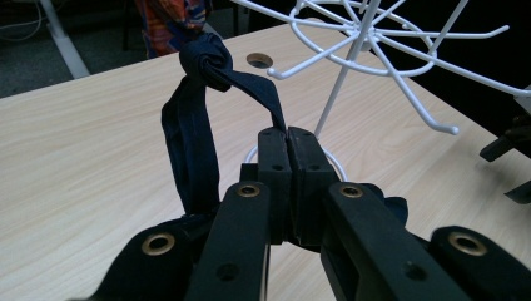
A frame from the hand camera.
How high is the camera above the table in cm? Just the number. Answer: 28.5
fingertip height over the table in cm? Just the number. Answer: 20.0
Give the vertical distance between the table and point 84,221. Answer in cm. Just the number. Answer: 0.0
